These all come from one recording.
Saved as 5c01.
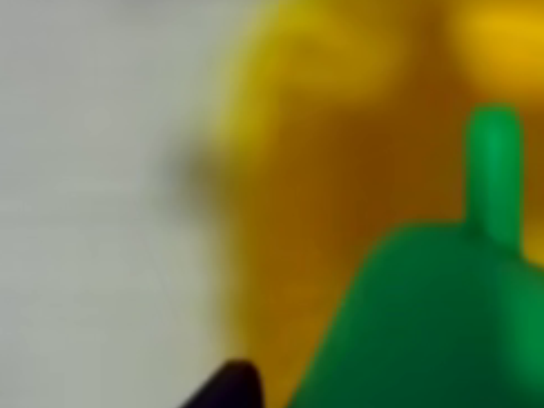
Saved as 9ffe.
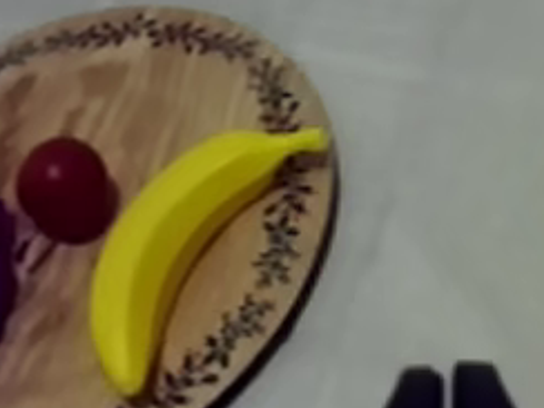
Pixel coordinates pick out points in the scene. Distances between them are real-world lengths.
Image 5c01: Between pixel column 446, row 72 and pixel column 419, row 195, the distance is 4.6 centimeters.
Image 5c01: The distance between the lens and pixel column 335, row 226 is 30.7 centimeters.
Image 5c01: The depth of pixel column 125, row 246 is 33.0 centimeters.
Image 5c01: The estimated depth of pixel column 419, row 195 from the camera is 31.5 centimeters.
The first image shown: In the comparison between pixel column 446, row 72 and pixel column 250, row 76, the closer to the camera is pixel column 250, row 76.
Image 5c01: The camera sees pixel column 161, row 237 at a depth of 32.8 centimeters.
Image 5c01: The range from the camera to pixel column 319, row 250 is 28.8 centimeters.
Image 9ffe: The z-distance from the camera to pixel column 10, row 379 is 38.5 centimeters.
